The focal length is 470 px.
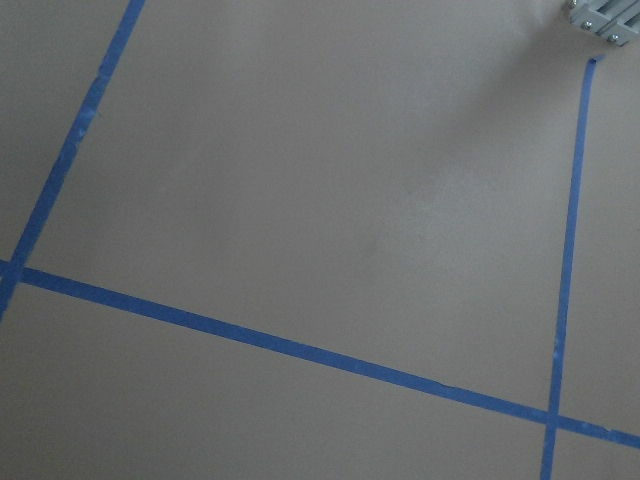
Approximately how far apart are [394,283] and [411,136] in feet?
0.404

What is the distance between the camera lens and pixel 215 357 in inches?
12.08

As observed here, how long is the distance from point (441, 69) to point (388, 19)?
0.063 m

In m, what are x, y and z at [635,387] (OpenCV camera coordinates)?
(0.263, 0.121, 0.386)

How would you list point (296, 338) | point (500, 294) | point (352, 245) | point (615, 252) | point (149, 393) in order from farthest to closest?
point (615, 252), point (500, 294), point (352, 245), point (296, 338), point (149, 393)

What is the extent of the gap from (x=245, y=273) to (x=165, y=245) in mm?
57

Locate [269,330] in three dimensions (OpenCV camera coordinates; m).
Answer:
(-0.035, 0.060, 0.319)

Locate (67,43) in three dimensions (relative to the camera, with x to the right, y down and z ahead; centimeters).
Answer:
(-17.8, -14.0, 32.5)

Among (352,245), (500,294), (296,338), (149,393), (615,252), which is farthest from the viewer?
(615,252)

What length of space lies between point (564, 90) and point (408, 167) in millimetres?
189

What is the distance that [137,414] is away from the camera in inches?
11.36

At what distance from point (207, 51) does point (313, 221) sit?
0.152 meters

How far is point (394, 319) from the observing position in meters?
0.344

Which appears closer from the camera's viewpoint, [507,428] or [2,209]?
[2,209]

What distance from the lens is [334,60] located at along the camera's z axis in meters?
0.377

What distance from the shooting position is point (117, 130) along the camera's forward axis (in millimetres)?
322

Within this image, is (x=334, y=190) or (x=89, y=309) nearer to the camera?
(x=89, y=309)

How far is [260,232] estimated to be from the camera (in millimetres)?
332

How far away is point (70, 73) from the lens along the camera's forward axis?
0.322 metres

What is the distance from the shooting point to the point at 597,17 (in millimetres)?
441

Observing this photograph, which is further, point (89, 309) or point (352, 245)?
point (352, 245)

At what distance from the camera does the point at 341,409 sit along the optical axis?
0.320m

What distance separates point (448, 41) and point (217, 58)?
0.204 metres
